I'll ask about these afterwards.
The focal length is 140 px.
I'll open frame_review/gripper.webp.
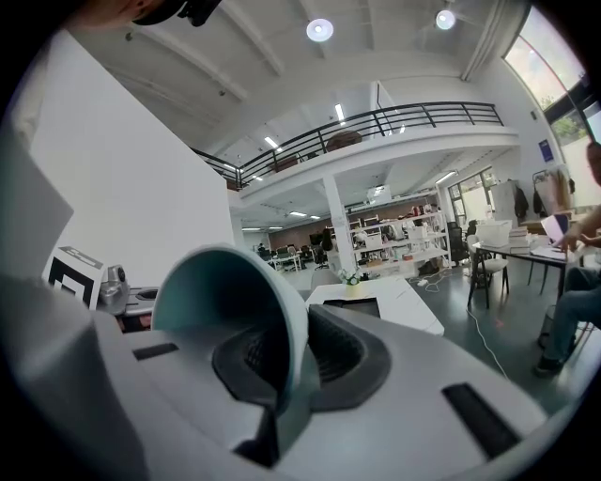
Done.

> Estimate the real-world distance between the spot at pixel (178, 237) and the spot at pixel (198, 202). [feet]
approximately 1.3 feet
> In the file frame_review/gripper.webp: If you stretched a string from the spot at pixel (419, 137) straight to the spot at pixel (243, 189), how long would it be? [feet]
approximately 13.8 feet
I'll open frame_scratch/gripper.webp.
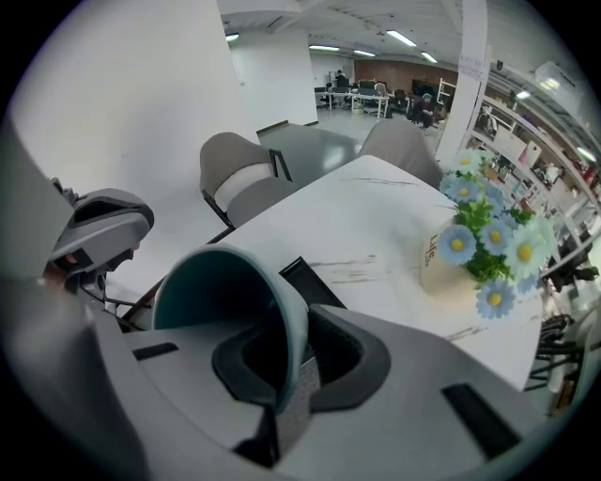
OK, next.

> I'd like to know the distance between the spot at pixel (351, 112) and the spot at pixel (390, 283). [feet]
approximately 19.8 feet
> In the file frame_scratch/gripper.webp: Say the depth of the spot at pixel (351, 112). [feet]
approximately 13.0 feet
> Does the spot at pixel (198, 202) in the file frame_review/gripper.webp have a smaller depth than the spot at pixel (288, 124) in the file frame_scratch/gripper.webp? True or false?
true
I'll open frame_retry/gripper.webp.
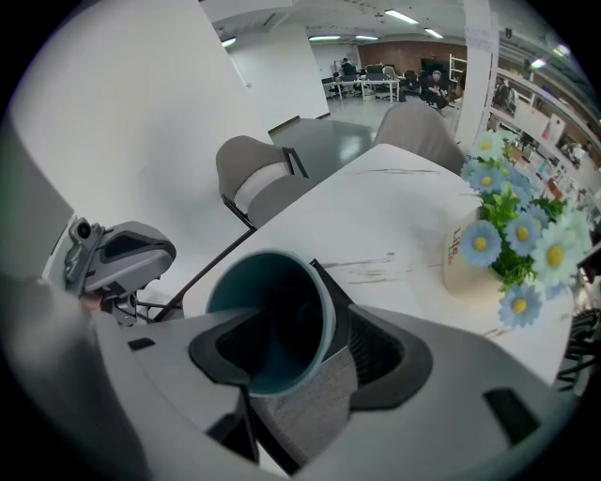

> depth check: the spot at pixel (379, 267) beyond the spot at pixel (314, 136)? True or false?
false
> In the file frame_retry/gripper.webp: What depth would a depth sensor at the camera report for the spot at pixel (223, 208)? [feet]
approximately 3.4 feet
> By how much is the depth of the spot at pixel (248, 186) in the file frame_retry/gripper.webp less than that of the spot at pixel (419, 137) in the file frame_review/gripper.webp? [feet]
3.1 feet
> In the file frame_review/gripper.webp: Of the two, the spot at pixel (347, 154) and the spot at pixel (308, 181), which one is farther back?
the spot at pixel (308, 181)
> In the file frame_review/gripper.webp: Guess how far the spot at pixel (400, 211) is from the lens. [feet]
approximately 18.4 feet
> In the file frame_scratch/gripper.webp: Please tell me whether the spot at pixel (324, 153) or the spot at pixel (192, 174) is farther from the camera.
the spot at pixel (324, 153)
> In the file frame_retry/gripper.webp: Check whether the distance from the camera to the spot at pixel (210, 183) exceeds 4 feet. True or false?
false
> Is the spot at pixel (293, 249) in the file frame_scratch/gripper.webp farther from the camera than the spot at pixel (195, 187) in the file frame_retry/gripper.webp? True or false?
false
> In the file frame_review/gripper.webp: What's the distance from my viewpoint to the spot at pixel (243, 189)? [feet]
approximately 11.4 feet
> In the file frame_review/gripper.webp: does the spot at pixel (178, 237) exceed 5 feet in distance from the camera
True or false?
false
